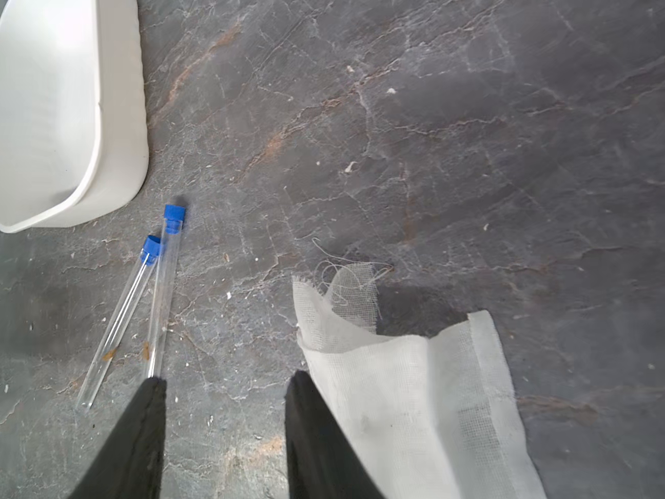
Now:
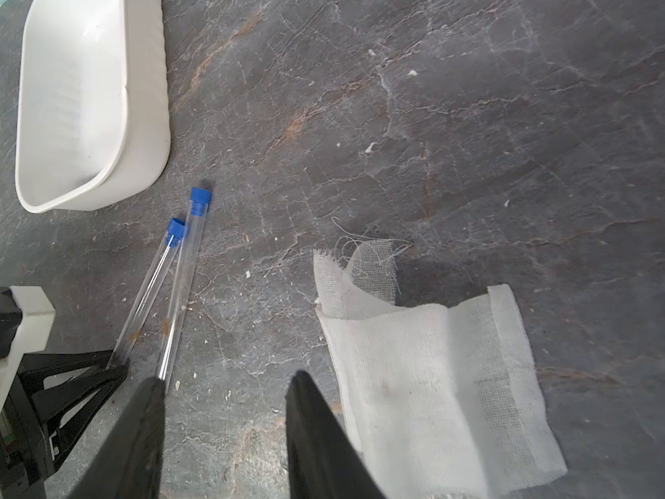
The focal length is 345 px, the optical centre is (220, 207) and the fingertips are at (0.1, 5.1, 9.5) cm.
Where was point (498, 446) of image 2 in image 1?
[479, 478]
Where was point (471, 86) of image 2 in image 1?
[449, 106]
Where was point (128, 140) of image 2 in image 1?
[103, 158]
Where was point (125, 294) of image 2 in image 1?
[105, 314]
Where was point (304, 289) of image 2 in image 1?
[285, 312]
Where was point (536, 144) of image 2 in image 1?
[514, 167]
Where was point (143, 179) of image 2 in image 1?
[121, 196]
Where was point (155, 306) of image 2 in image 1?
[133, 326]
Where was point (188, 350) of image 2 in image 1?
[169, 373]
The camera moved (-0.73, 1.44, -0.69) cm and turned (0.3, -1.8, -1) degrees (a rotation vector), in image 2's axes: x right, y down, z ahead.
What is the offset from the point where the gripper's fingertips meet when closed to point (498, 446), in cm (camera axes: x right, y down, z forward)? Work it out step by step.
In image 1: (479, 478)
Lens distortion: small
With the camera's turn undone = (479, 478) rotated by (-0.3, 1.8, 1) degrees = (493, 492)
Disparity in y = 492 − 446 = 46 px
Pixels from centre = 492 − 207 = 285 px
Depth = (focal length × move down − pixels from centre × move ahead) ÷ disparity = (345 × 1.44 − 285 × (-0.69)) ÷ 46 = (496.8 − (-196.65)) ÷ 46 = 693.45 ÷ 46 = 15.1 cm
Right of the camera ≈ 12.2 cm
Down from the camera ≈ 9.8 cm
Offset = (right, down, depth) − fingertips = (12.2, 9.8, 15.1) − (0.1, 5.1, 9.5) = (12.1, 4.7, 5.6) cm
If I closed now, would that point be between the fingertips? no
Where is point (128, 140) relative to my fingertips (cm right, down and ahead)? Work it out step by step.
In image 1: (103, 158)
Lens distortion: small
With the camera's turn undone = (103, 158) rotated by (-0.3, 1.8, 1) degrees = (116, 158)
Disparity in y = 158 − 140 = 18 px
Pixels from centre = 158 − 207 = -49 px
Depth = (focal length × move down − pixels from centre × move ahead) ÷ disparity = (345 × 1.44 − (-49) × (-0.69)) ÷ 18 = (496.8 − 33.81) ÷ 18 = 462.99 ÷ 18 = 25.7 cm
Right of the camera ≈ -6.9 cm
Down from the camera ≈ -4.6 cm
Offset = (right, down, depth) − fingertips = (-6.9, -4.6, 25.7) − (0.1, 5.1, 9.5) = (-7.0, -9.7, 16.2) cm
If I closed now, would that point be between the fingertips? no
